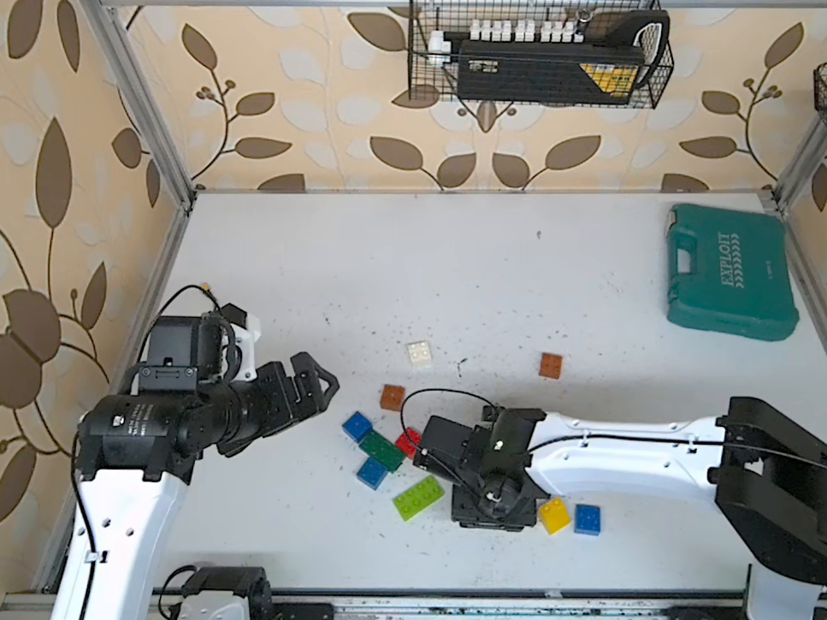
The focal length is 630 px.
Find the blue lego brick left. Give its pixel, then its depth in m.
(371, 472), 0.872 m
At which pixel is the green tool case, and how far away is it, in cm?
(730, 269), 104.3 cm
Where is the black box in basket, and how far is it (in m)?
(617, 54), 0.836 m
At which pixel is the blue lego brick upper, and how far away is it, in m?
(357, 425), 0.915 m
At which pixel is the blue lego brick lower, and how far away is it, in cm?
(588, 519), 82.8 cm
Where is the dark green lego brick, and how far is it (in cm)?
(383, 451), 89.8 cm
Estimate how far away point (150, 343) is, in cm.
54.2
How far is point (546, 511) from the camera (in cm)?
82.8
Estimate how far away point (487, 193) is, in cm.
126.1
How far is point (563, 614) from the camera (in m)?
0.78
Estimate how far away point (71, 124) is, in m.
0.90
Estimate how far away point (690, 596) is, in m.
0.80
